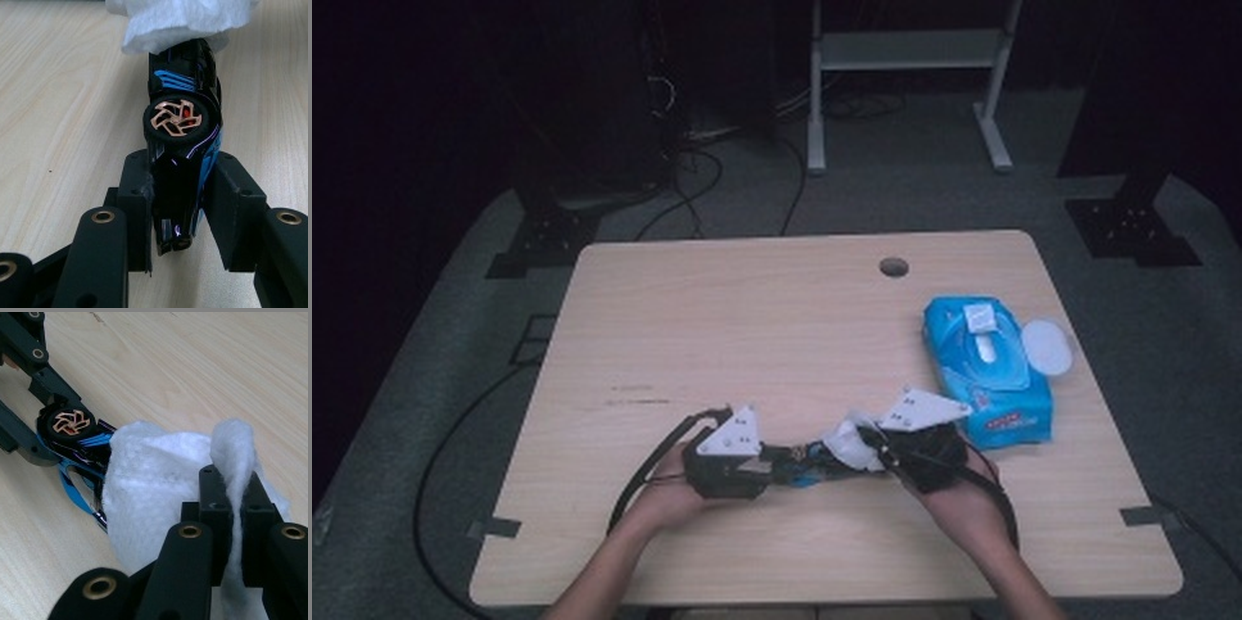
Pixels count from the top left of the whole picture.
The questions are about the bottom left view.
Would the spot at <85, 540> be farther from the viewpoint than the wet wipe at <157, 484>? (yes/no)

Yes.

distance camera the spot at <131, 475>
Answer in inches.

It's 3.9 inches away.

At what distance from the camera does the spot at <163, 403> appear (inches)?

Approximately 9.5 inches.

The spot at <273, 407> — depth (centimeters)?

Close to 24.2 centimeters.

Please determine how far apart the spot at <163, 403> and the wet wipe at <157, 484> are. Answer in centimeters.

Roughly 15.7 centimeters in a straight line.

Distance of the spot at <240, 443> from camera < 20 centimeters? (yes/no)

Yes.

